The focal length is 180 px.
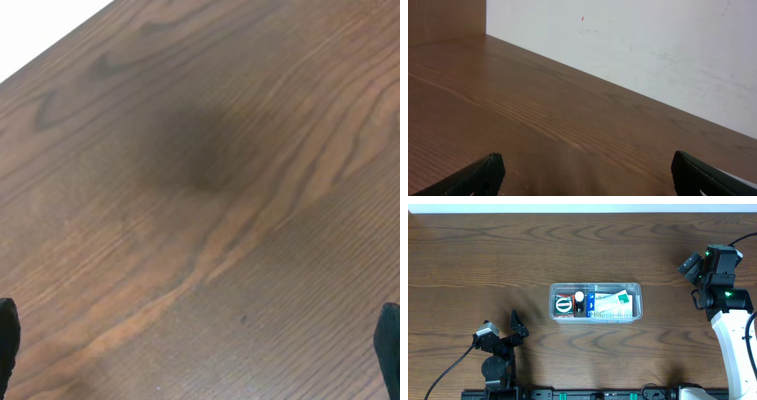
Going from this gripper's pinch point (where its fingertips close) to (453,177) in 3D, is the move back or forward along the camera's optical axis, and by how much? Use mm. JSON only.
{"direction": "back", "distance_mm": 30}

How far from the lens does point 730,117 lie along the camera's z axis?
56.8cm

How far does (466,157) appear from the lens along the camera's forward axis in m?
0.255

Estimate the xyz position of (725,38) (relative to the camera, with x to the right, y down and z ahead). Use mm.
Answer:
(388, -165, 480)

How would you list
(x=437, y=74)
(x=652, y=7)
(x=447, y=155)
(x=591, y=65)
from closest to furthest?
(x=447, y=155)
(x=437, y=74)
(x=652, y=7)
(x=591, y=65)

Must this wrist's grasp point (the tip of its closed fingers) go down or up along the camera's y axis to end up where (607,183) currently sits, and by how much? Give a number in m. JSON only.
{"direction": "down", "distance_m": 0.103}

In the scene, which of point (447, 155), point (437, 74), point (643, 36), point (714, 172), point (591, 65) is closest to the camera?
point (714, 172)

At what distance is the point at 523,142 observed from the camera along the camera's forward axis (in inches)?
12.02

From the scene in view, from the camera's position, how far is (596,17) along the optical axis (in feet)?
1.804

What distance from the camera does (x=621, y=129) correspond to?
41.8 cm

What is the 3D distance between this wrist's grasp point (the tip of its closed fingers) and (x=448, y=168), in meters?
0.236

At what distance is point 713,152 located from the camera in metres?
0.444

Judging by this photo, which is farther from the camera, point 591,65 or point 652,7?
point 591,65

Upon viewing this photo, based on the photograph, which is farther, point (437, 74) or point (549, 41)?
point (549, 41)

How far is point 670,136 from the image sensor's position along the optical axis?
0.450m

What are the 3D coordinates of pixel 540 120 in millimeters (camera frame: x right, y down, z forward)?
(-89, 46, 366)

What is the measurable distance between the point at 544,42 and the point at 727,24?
549mm

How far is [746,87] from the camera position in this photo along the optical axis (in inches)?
20.38

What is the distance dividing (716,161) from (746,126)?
0.264 m

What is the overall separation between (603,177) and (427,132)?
0.286 metres

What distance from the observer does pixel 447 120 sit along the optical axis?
0.979 feet

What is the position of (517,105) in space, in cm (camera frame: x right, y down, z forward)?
(-14.4, 1.5, 38.6)

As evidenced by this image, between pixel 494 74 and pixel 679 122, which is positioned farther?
pixel 679 122

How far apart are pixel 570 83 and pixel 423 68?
35.4cm

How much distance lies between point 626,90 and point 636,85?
3.6 cm

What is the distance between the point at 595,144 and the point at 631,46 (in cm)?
35.2

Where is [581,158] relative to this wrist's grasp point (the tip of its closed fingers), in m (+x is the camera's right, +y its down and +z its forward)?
(-0.004, 0.072, 0.217)
